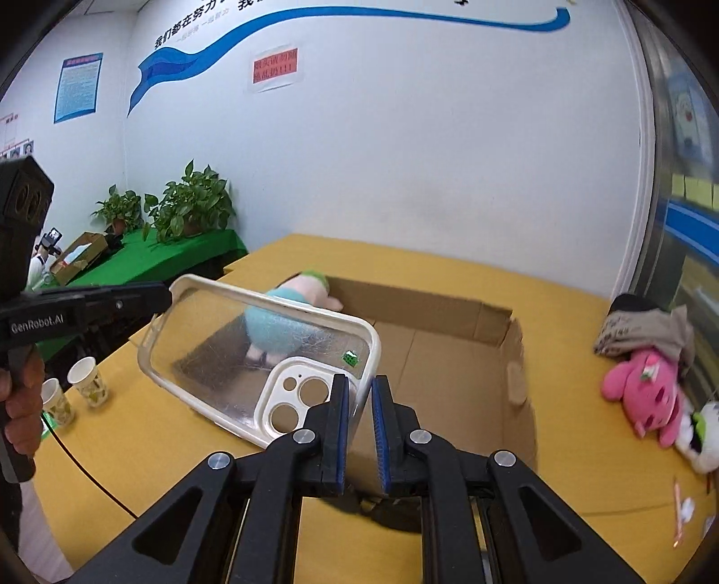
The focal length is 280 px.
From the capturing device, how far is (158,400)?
1.216ft

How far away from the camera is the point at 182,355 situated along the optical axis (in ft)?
0.523

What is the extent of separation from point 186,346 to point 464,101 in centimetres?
95.8

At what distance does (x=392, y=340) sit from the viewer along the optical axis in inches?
21.10

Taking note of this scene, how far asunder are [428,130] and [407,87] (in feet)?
0.572

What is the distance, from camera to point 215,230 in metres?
1.175

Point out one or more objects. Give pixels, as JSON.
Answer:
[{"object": "phone case", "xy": [233, 351]}]

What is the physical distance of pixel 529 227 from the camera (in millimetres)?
745

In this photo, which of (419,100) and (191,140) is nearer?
(419,100)

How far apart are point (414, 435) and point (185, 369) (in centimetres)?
15.0

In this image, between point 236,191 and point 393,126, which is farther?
point 236,191

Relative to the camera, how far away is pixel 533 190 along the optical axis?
2.243ft

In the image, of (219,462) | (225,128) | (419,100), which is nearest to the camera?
(219,462)

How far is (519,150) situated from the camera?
2.106 ft

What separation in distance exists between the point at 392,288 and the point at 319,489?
1.639 ft

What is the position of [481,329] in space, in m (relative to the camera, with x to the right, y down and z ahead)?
(0.250, 0.031, 0.508)

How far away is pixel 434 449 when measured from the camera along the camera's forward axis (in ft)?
0.232

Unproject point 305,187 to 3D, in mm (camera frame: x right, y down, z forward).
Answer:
(-203, -505, 1010)
